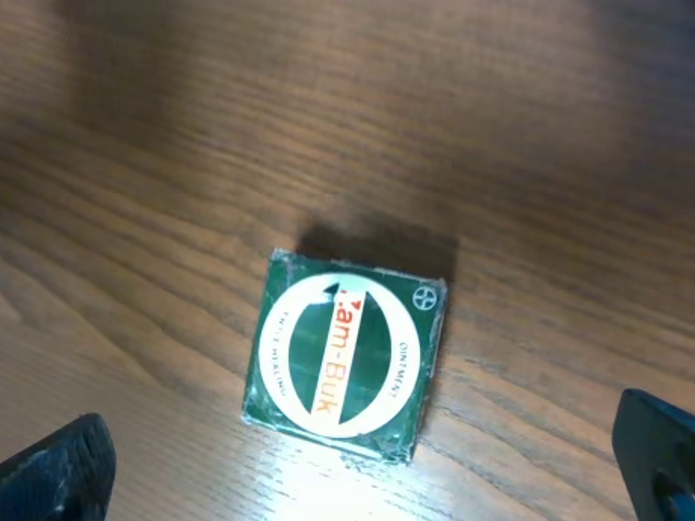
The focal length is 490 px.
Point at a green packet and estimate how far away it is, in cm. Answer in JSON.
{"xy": [349, 322], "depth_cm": 16.8}
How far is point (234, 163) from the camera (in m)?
0.209
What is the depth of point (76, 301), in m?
0.221
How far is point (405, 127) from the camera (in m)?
0.194
